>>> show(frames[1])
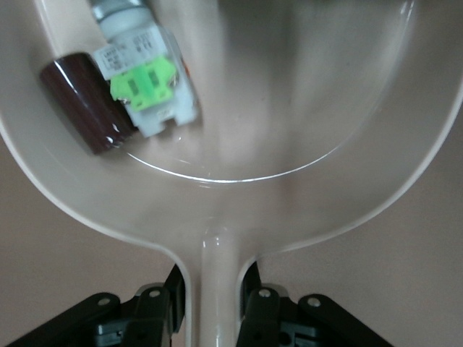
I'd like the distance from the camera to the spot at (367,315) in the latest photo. 9.0 inches.
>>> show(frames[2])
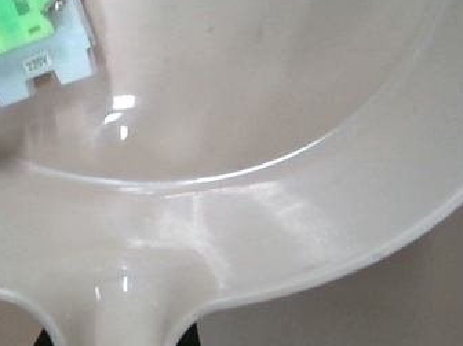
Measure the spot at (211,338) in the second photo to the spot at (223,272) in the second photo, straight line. 9.3 inches.
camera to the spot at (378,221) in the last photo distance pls 5.8 inches.
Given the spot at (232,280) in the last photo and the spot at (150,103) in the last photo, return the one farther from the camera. The spot at (150,103) in the last photo.
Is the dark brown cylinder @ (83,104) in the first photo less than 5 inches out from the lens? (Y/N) N.
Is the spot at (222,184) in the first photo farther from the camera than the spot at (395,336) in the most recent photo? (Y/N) N.
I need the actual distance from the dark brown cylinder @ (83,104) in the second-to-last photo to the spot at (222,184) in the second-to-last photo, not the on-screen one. 3.7 inches.
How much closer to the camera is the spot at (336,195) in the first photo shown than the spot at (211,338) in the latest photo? 8.5 inches.
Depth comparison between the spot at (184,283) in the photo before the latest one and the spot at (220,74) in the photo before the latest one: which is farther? The spot at (220,74) in the photo before the latest one.
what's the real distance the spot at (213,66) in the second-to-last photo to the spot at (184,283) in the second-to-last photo 4.9 inches.
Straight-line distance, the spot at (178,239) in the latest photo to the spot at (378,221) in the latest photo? 2.2 inches.
